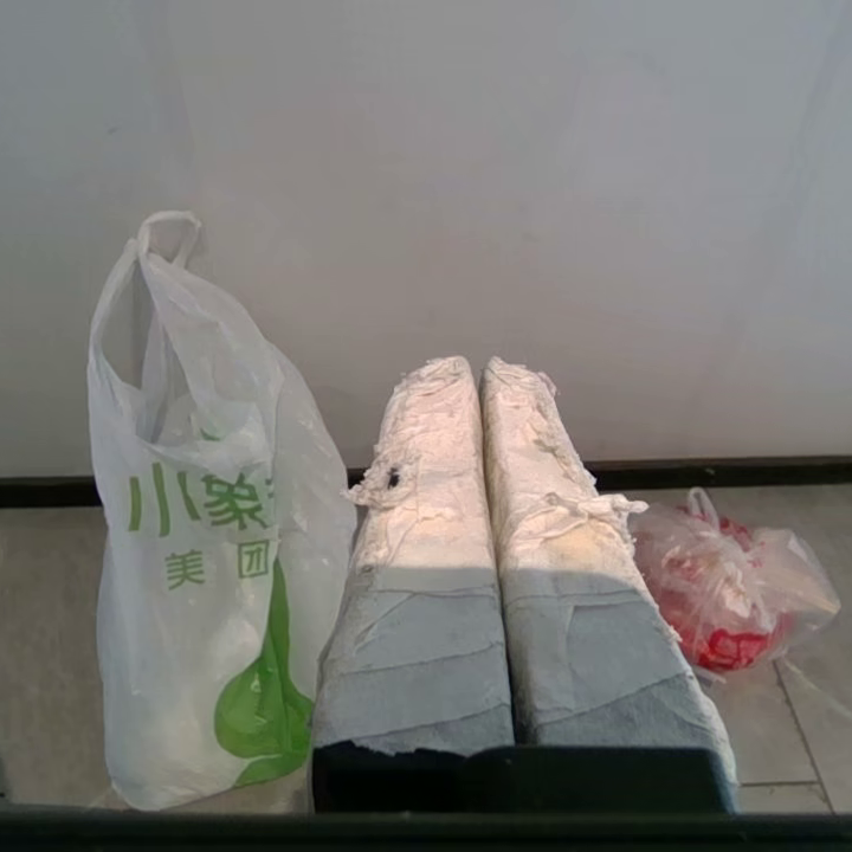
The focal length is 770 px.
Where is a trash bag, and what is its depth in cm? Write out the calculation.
Location: (204, 521)
Endpoints: (214, 286), (234, 787)
Size in the image = √((234 − 214)² + (787 − 286)²) = 501 px
True size ≈ 42.6 cm
Distance from the camera = focal length × true size ÷ size in the image = 770 × 42.6 ÷ 501 = 65.5 cm
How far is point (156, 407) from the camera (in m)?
0.636
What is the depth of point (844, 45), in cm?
59.1
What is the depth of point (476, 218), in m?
0.687
